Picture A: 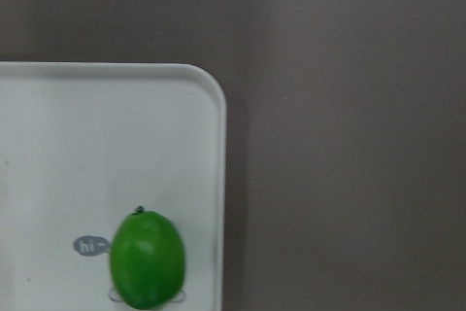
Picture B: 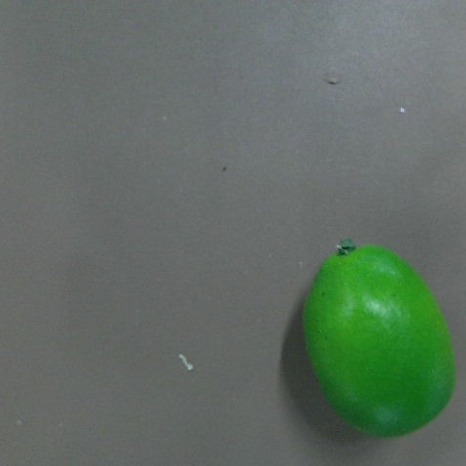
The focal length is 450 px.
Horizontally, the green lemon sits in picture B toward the right.
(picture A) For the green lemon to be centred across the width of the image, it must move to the right.
